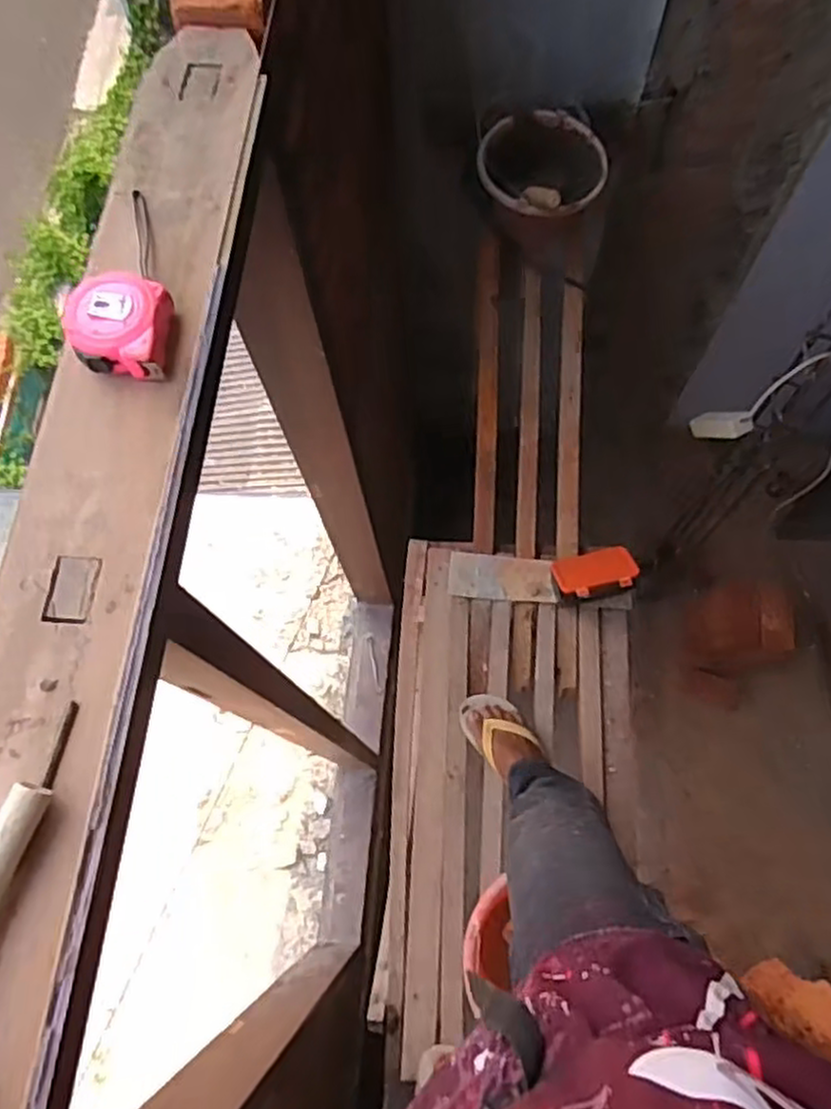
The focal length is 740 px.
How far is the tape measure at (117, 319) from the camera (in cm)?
63.3
